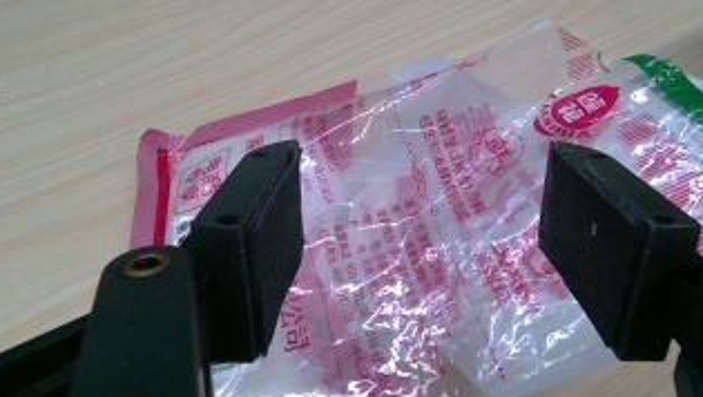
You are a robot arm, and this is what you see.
<question>Please report the distance between the lens and the crinkled pink-and-green bag at (456, 246). I need it in inches. Answer in JSON.</question>
<answer>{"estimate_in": 6.1}</answer>
<question>Please report the distance between the lens and pixel (550, 23). I need it in inches. Answer in JSON.</question>
<answer>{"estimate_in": 6.2}</answer>
<question>Please report the distance between the lens and pixel (340, 74). I need it in inches. Answer in JSON.</question>
<answer>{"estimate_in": 10.4}</answer>
<question>Please report the distance between the lens and pixel (273, 155). I need it in inches. Answer in JSON.</question>
<answer>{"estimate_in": 4.0}</answer>
